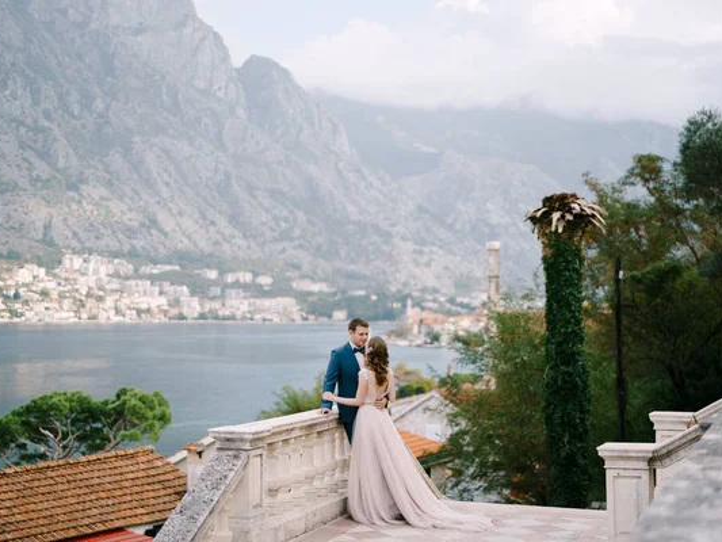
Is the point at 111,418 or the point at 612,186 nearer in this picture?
the point at 612,186

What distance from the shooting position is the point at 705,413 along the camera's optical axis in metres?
9.06

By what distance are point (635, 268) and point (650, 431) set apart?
21.4 ft

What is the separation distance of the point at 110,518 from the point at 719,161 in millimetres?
17245

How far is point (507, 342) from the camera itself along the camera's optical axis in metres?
29.0

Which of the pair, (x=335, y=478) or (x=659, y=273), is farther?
(x=659, y=273)

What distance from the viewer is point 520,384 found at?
91.1 feet

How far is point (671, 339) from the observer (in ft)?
84.9

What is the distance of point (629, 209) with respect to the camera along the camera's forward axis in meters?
30.5

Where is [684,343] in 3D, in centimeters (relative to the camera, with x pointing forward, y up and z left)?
(2547, -206, -922)

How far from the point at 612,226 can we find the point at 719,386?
8.47 m

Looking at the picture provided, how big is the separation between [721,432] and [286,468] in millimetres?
5161

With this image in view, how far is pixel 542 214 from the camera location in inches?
811

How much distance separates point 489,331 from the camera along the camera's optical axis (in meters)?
31.0

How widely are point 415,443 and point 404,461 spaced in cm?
3223

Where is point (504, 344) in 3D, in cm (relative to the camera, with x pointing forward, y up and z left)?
(2872, -237, -461)

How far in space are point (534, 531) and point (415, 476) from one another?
119cm

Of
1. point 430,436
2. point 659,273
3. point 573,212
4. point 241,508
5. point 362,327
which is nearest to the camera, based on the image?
point 241,508

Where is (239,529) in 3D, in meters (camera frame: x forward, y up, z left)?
(7.00, -2.02, 0.95)

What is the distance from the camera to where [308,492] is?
317 inches

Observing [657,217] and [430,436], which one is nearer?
[657,217]

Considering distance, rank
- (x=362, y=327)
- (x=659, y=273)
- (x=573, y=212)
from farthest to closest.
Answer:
(x=659, y=273), (x=573, y=212), (x=362, y=327)

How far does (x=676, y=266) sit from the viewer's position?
25.6 metres
